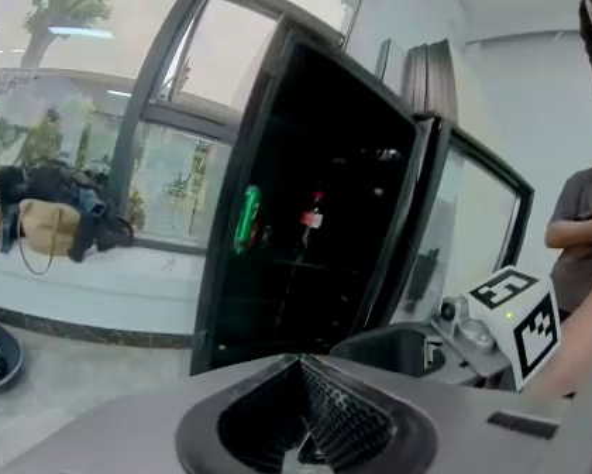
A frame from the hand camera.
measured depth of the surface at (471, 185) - 44 cm
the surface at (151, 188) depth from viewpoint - 93 cm
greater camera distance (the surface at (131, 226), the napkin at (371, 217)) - can't see any napkin
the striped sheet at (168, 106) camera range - not in the image
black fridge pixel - (310, 237)
